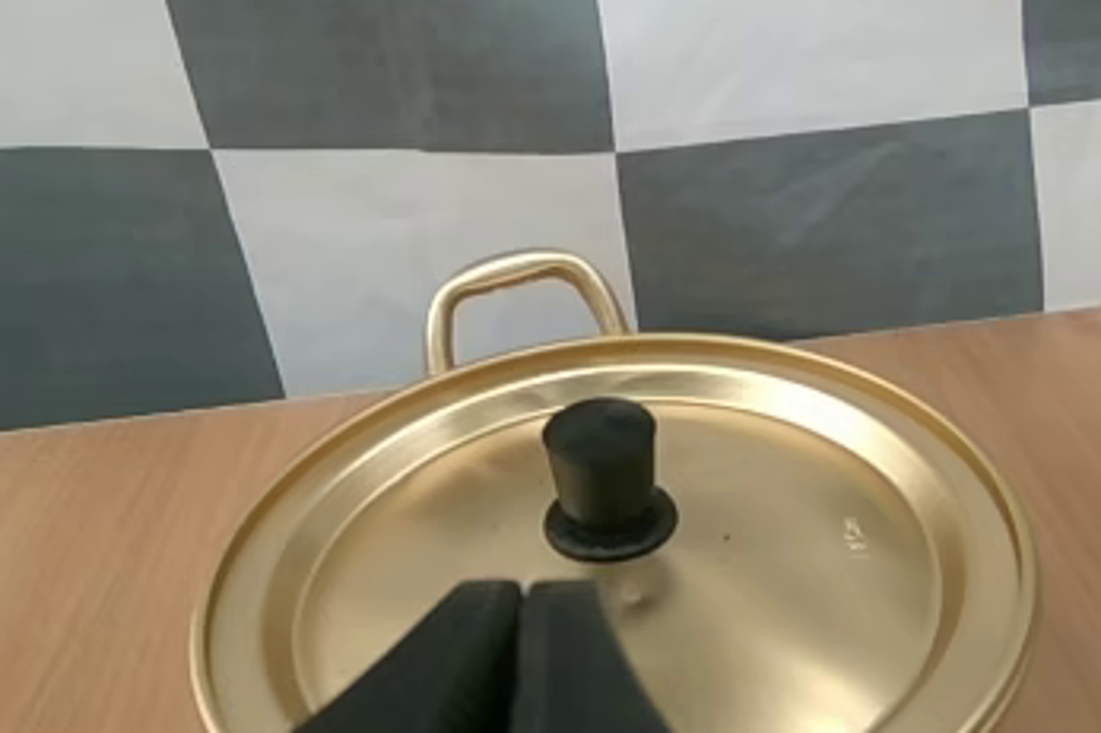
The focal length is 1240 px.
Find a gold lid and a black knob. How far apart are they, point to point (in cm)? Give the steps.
Gold lid: pixel (826, 623), depth: about 23.7 cm
Black knob: pixel (610, 512), depth: about 25.4 cm
Difference across the image: about 4.6 cm
Depth difference = 25.4 - 23.7 = 1.7 cm
Total distance = sqrt(difference across the image^2 + depth difference^2) = sqrt(4.6^2 + 1.7^2) = 4.9 cm
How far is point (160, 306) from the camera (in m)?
0.49
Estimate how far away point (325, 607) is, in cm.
25.7
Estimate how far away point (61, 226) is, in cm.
48.0
